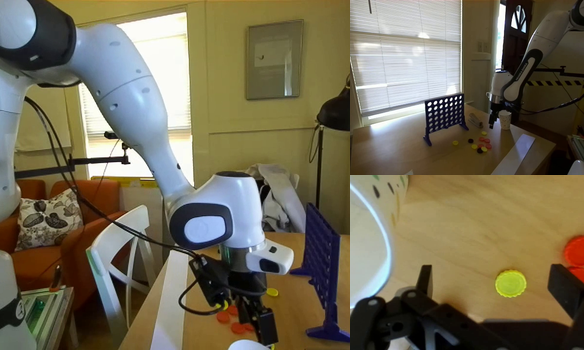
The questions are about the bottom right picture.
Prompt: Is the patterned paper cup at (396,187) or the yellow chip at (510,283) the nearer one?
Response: the patterned paper cup

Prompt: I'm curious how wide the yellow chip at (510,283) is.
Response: 0.032 metres

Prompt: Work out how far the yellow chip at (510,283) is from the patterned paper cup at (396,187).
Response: 0.151 metres

